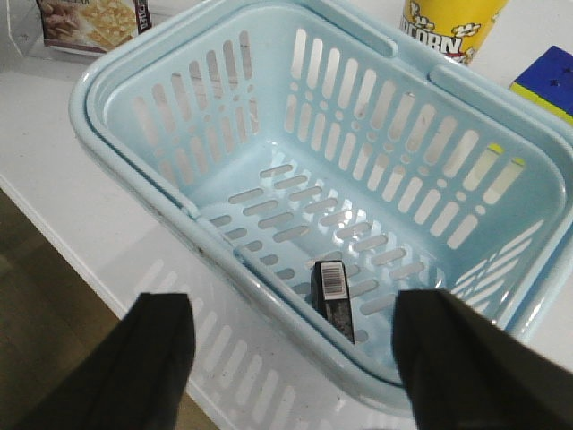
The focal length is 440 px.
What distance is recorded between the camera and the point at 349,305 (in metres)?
0.355

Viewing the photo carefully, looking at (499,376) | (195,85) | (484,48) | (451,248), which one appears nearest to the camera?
(499,376)

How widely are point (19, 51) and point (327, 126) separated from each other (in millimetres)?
414

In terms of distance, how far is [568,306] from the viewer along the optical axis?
0.424 meters

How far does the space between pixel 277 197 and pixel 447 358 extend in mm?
386

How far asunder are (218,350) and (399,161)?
0.234 m

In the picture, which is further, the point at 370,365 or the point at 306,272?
the point at 306,272

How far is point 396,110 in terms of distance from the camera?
0.368 m

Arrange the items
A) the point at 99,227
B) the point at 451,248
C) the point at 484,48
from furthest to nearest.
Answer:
the point at 484,48 → the point at 99,227 → the point at 451,248

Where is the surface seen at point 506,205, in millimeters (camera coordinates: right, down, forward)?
(172, 1, 343)

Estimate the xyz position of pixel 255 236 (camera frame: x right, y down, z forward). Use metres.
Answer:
(-0.028, 0.032, 0.443)

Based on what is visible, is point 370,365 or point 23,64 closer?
point 370,365

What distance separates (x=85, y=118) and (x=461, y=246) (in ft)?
1.077

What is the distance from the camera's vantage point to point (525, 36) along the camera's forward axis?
2.082ft

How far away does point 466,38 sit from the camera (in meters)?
0.474

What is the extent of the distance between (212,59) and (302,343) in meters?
0.253

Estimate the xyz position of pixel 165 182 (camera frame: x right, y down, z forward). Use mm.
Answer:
(-70, -13, 262)

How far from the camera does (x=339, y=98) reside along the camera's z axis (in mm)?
405

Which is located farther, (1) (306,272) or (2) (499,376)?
(1) (306,272)

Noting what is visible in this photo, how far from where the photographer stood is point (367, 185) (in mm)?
451

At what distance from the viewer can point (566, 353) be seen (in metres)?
0.401

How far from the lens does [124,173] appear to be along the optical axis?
265mm

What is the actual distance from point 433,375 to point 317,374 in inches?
12.73
